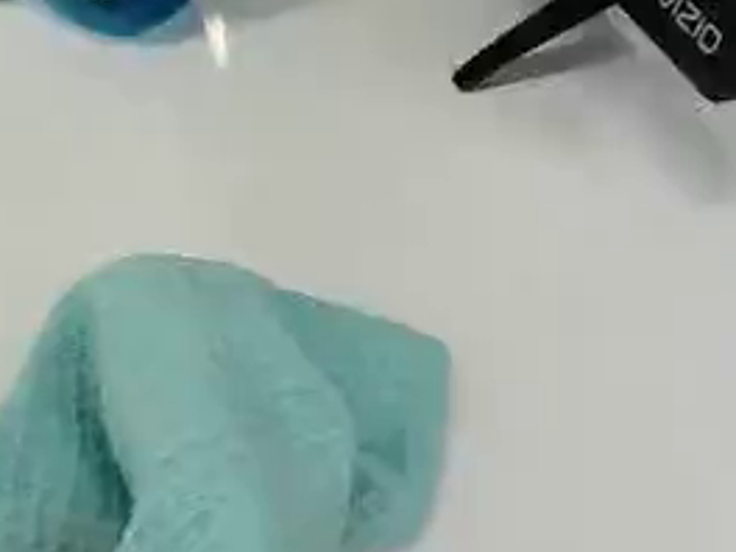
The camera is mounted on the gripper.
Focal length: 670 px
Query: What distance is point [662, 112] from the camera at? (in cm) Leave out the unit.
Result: 34.0
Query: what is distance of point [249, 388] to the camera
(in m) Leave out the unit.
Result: 0.134
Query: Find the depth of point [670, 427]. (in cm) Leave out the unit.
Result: 24.4
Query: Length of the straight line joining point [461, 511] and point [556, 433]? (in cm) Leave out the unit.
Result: 4.4
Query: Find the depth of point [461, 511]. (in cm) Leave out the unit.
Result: 21.4
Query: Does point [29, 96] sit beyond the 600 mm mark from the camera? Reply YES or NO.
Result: NO
